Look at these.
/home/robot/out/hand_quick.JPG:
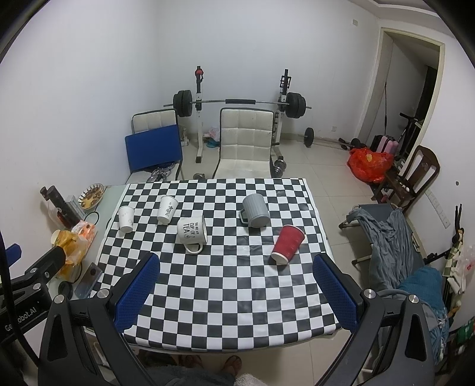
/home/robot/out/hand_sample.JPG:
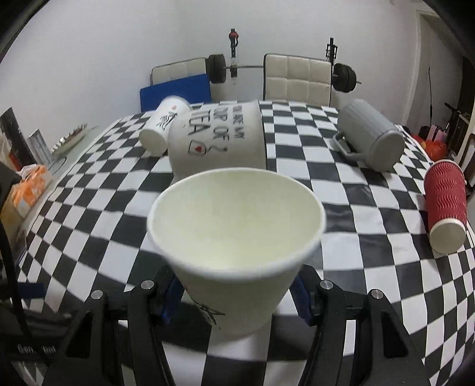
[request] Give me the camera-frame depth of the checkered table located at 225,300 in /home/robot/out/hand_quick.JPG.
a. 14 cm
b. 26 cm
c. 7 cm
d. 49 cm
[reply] d
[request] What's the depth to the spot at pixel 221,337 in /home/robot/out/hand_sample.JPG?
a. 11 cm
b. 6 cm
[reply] a
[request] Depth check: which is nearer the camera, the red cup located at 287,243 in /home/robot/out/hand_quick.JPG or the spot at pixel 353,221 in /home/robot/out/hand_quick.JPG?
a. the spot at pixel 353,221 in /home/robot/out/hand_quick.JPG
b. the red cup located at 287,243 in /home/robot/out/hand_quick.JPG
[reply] b
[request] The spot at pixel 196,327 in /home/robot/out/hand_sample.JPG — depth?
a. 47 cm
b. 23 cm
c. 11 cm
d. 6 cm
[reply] c
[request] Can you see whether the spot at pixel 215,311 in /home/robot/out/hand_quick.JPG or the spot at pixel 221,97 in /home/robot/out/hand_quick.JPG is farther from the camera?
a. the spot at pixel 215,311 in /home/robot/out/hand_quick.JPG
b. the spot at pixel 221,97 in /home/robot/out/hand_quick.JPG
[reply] b
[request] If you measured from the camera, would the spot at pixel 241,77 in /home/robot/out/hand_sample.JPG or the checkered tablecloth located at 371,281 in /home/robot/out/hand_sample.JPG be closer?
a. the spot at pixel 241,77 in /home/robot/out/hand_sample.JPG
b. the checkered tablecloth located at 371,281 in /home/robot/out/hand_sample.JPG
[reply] b
